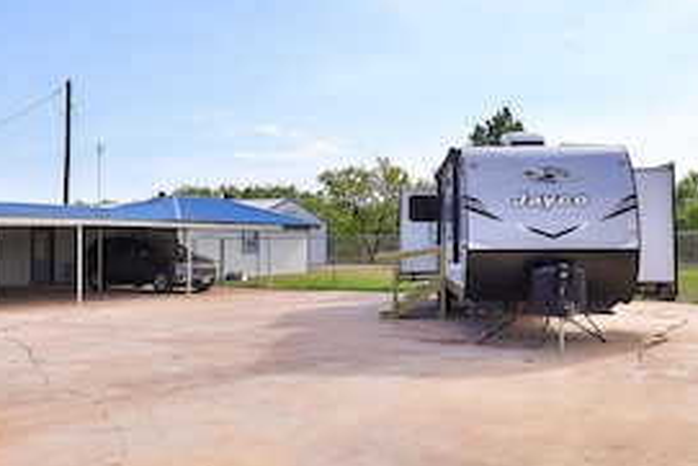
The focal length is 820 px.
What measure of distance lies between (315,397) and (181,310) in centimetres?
1017

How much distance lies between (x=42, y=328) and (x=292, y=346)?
516 centimetres

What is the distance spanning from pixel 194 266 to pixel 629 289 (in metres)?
13.4

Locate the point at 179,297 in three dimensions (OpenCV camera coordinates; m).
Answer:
(-4.44, 1.69, 21.09)

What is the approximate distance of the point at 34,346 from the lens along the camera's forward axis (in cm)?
1172

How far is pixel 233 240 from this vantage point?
29.5 m

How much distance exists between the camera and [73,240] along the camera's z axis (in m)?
25.9

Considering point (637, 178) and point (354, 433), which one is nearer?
point (354, 433)

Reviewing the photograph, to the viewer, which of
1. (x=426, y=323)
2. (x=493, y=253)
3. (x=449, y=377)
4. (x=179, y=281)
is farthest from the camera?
(x=179, y=281)

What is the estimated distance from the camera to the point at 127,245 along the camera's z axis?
77.5ft

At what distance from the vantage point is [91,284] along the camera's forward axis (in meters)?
24.4

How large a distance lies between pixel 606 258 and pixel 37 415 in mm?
7728

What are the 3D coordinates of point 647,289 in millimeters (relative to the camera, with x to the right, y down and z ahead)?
(4490, 865, 12528)

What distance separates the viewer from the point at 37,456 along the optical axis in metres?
5.80

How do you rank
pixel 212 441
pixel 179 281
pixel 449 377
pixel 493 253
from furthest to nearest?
pixel 179 281, pixel 493 253, pixel 449 377, pixel 212 441

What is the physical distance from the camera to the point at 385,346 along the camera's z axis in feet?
37.8

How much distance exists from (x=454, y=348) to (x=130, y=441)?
5925 mm

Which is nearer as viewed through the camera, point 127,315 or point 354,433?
point 354,433

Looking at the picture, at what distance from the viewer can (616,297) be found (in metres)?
11.9

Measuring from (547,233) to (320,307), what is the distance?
7.43m

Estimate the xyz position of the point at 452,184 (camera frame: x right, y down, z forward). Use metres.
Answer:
(1.61, -0.76, 12.96)

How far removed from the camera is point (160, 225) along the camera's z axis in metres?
22.0

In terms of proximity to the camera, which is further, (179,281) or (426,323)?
(179,281)
